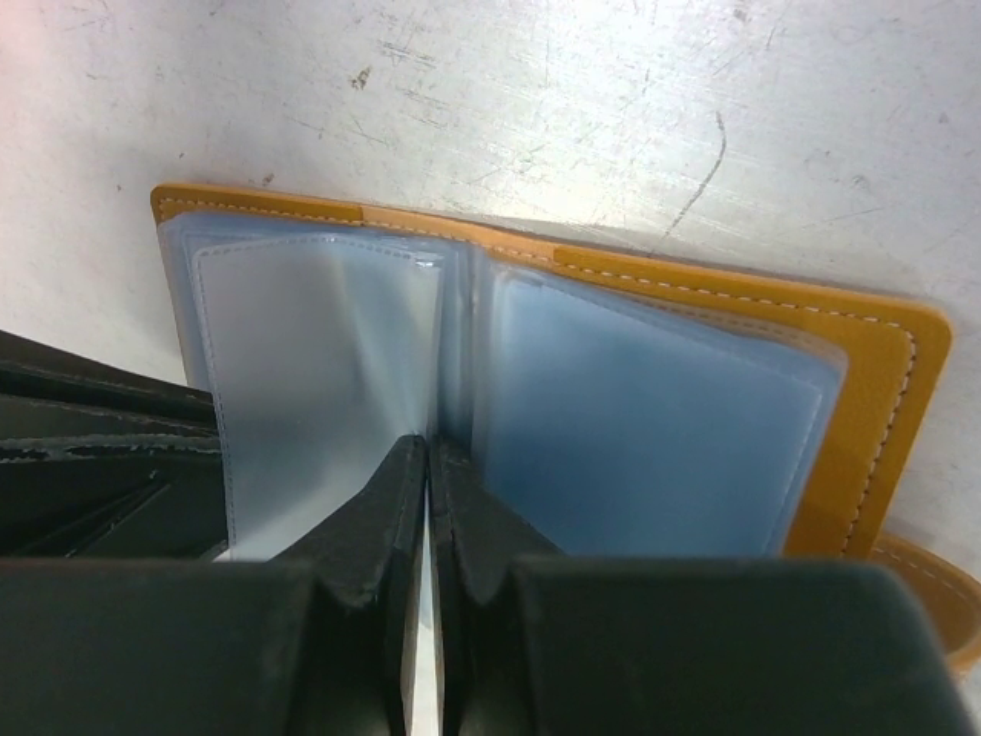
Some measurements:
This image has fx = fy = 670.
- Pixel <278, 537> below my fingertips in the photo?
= yes
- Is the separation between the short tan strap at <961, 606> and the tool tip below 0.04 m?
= no
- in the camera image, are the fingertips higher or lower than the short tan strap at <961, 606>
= higher
